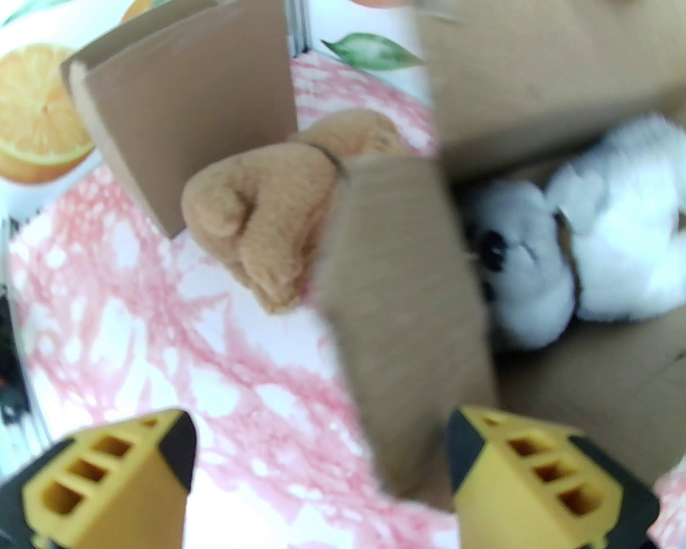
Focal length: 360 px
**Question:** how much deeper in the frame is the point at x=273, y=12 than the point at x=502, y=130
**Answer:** 20.4cm

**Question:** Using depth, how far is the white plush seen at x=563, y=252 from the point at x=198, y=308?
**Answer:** 32.9cm

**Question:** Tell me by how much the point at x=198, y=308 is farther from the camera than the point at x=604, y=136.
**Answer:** 21.3cm

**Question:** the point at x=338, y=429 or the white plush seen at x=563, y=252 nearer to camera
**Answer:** the white plush seen at x=563, y=252

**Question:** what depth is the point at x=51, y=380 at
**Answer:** 30.7cm

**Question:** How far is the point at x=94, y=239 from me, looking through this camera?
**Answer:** 41.6cm

